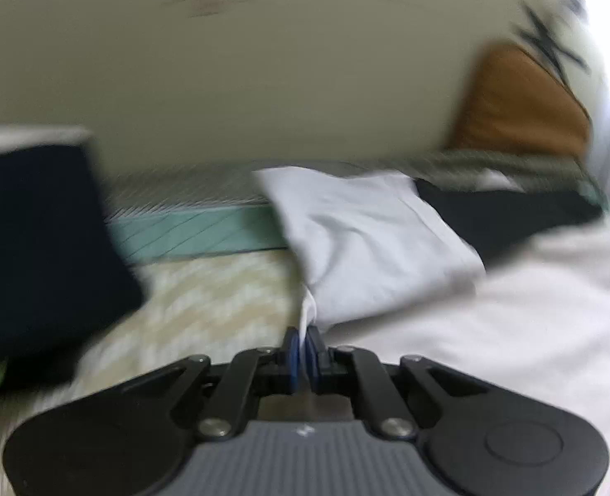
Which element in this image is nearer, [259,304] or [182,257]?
[259,304]

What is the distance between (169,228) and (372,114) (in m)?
0.246

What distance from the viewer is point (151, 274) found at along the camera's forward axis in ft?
0.665

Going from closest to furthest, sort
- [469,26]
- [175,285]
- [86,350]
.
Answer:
[86,350] < [175,285] < [469,26]

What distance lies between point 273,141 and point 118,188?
0.184 m

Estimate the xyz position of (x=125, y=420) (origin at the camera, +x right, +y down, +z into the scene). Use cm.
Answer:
(-4.2, 4.0, 5.5)

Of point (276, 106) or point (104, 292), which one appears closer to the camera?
point (104, 292)

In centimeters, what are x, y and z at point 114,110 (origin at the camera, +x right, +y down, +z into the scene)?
(-19.8, -14.6, 25.4)

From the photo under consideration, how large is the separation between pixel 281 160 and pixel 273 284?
0.181 m

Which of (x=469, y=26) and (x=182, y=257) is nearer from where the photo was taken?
(x=182, y=257)

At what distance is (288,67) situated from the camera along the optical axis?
27.4cm

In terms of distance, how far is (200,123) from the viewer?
288 mm

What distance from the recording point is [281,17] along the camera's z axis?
9.52 inches

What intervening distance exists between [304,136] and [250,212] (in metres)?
0.113

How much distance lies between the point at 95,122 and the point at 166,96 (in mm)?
86

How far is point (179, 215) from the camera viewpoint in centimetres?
26.9

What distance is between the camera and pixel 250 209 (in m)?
0.274

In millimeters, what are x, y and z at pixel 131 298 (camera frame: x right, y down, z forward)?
(-107, 30, 167)

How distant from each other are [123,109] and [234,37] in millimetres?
134

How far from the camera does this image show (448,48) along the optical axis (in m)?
0.280

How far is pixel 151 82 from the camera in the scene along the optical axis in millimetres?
250

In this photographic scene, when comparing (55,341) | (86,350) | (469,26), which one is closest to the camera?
(55,341)

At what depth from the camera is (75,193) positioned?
159 millimetres
